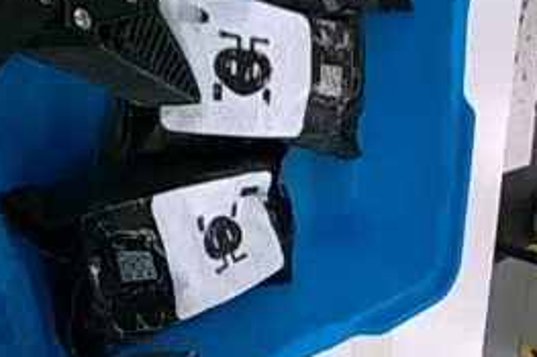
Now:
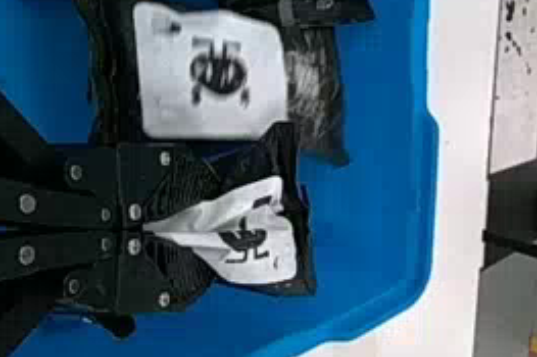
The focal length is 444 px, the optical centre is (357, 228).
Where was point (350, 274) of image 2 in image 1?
[378, 266]
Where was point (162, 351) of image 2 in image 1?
[195, 340]
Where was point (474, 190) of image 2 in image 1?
[490, 188]
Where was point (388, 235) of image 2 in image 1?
[417, 227]
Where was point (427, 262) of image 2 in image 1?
[458, 248]
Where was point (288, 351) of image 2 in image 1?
[322, 342]
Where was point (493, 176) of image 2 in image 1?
hidden
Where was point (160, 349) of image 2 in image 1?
[192, 338]
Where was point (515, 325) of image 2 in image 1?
[506, 330]
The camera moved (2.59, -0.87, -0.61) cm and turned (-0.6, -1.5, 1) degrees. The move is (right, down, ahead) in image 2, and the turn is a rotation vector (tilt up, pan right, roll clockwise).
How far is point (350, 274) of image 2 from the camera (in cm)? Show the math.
Match in image 1: (378, 266)
Lens distortion: small
Without the rotation = (378, 266) rotated by (0.6, 1.5, -1) degrees = (390, 261)
Parallax in x = 390 − 350 = 40 px
Pixels from centre = 390 − 357 = 33 px
Depth = (focal length × move right − pixels from centre × move ahead) ÷ parallax = (444 × 2.59 − 33 × (-0.61)) ÷ 40 = (1149.96 − (-20.13)) ÷ 40 = 1170.09 ÷ 40 = 29.3 cm
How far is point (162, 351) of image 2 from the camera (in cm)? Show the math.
Match in image 1: (195, 340)
Lens distortion: small
Without the rotation = (195, 340) rotated by (0.6, 1.5, -1) degrees = (210, 337)
Parallax in x = 210 − 162 = 48 px
Pixels from centre = 210 − 357 = -147 px
Depth = (focal length × move right − pixels from centre × move ahead) ÷ parallax = (444 × 2.59 − (-147) × (-0.61)) ÷ 48 = (1149.96 − 89.67) ÷ 48 = 1060.29 ÷ 48 = 22.1 cm
